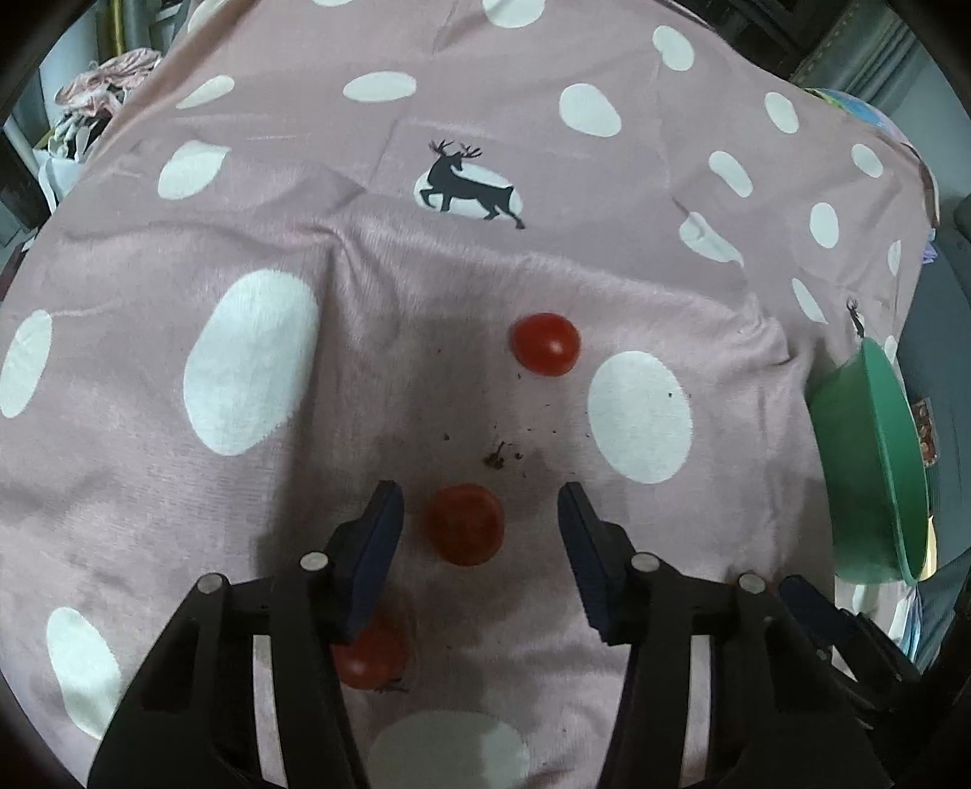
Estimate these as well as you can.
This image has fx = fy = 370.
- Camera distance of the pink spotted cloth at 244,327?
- Approximately 4.6in
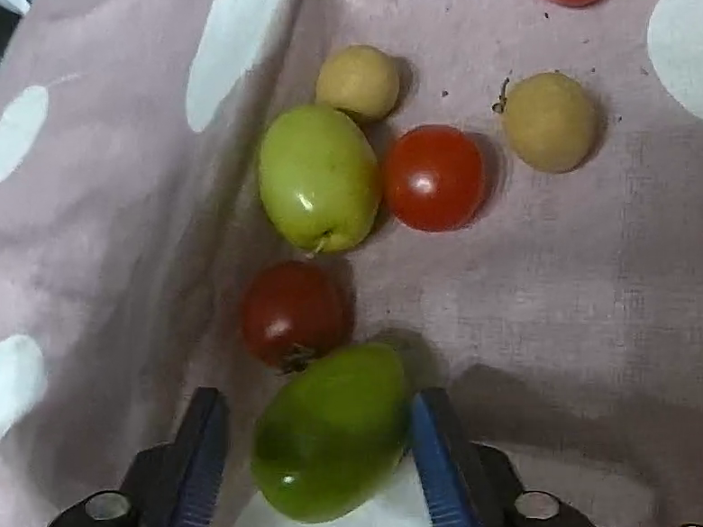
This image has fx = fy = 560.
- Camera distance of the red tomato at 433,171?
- Approximately 5.3in
